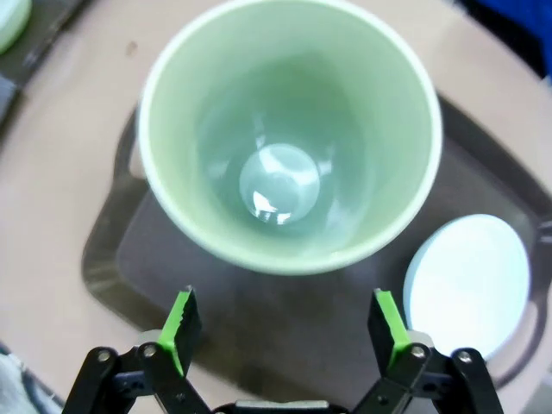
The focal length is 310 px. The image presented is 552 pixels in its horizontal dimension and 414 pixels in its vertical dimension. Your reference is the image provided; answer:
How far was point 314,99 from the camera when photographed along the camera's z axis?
0.490 feet

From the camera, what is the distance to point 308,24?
0.096 metres

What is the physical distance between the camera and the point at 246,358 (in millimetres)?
235

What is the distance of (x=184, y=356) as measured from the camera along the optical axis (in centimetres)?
10.8

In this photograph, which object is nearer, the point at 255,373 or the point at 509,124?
the point at 255,373

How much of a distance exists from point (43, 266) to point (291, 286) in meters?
0.236

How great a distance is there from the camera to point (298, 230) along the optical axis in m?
0.222

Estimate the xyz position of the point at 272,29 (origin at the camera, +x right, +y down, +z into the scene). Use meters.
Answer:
(-0.002, -0.067, 0.100)

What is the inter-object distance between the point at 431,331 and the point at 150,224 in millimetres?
225

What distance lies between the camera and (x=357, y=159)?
0.495 ft

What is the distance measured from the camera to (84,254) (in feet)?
0.697

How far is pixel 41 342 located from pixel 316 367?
274 millimetres

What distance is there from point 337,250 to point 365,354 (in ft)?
0.639

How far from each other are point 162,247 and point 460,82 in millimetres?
313

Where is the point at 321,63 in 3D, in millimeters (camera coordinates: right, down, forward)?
(17, -62, 117)

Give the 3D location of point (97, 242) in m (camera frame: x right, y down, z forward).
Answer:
(-0.144, 0.022, 0.219)

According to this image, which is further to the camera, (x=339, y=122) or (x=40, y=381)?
(x=40, y=381)

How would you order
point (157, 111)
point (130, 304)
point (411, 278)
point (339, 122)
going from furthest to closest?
point (130, 304) > point (411, 278) > point (339, 122) > point (157, 111)

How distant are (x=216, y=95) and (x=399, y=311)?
21.1 centimetres

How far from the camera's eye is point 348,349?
0.238 meters

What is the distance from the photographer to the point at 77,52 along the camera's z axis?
24.5cm

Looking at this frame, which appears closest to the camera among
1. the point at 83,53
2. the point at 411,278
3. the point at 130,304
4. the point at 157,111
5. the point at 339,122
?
the point at 157,111
